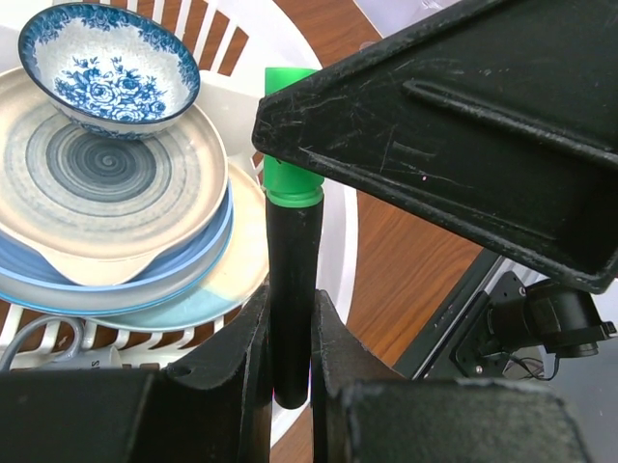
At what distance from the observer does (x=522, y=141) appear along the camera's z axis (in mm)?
78

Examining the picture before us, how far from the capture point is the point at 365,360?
80 mm

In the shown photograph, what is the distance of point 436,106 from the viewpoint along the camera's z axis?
8.0 cm

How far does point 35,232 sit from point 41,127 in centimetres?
9.1

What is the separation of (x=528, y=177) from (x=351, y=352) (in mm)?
54

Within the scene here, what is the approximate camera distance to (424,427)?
0.102 feet

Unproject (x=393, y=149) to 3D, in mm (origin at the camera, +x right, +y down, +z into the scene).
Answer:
(18, -19, 86)

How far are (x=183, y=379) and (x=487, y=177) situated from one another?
7.4 cm

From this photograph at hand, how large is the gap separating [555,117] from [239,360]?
8.2 centimetres

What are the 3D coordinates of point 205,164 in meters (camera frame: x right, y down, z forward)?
(-0.100, -0.064, 0.341)

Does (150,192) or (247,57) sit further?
(247,57)

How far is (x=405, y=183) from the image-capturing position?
0.287 feet

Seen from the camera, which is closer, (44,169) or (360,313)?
(44,169)

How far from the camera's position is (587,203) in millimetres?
79

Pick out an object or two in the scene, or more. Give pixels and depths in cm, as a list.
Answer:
- blue-patterned bowl (108,68): 31.9 cm
- mug handle (76,338): 25.6 cm
- cap (290,183): 9.8 cm
- stubby black marker (292,288): 11.2 cm

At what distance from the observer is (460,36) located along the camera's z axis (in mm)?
75

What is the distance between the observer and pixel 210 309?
302 millimetres

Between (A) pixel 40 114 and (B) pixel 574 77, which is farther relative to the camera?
(A) pixel 40 114
